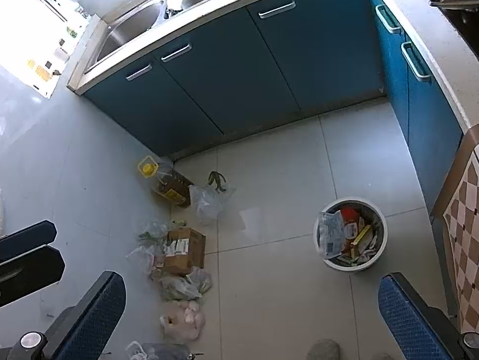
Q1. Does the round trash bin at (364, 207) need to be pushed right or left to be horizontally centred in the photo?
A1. Left.

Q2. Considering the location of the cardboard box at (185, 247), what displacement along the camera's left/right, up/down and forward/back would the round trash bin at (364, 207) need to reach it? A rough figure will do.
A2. 68 centimetres to the left, 21 centimetres down and 36 centimetres forward.

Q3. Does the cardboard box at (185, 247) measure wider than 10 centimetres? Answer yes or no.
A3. Yes.

